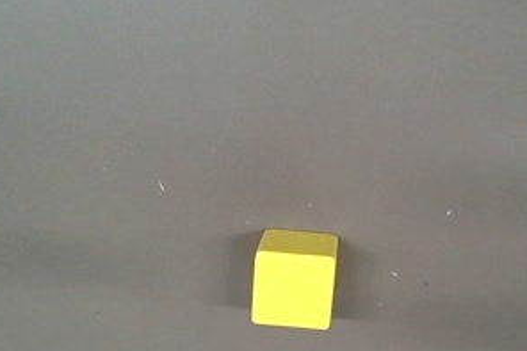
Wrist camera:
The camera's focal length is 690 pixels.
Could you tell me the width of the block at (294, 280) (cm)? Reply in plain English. To grasp the block at (294, 280), the gripper must open about 5.1 centimetres.
